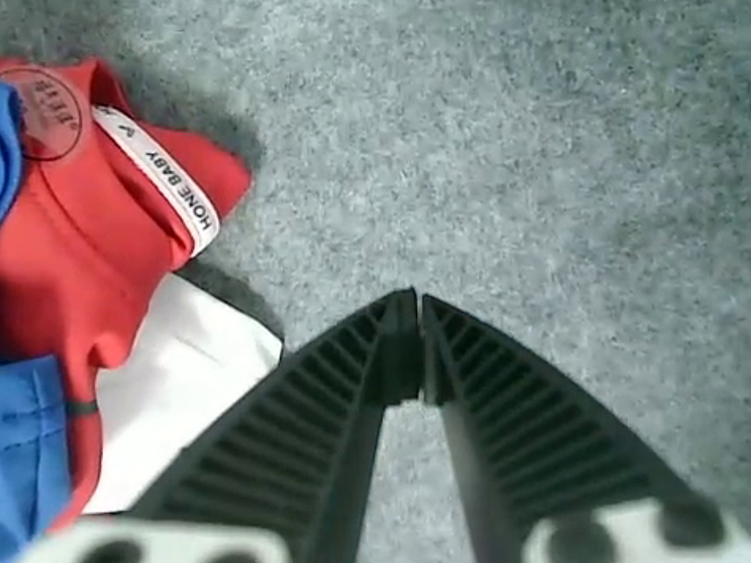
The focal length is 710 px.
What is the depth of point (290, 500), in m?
0.08
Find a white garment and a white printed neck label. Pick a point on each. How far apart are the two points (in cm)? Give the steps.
White garment: pixel (179, 391), depth ≈ 21.7 cm
White printed neck label: pixel (154, 179), depth ≈ 19.5 cm
Gap in the image plane ≈ 6.4 cm
Depth gap = 21.7 - 19.5 = 2.2 cm
Total distance = sqrt(gap in the image plane^2 + depth gap^2) = sqrt(6.4^2 + 2.2^2) = 6.8 cm
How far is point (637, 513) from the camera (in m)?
0.07
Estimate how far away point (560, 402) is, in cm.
9.8
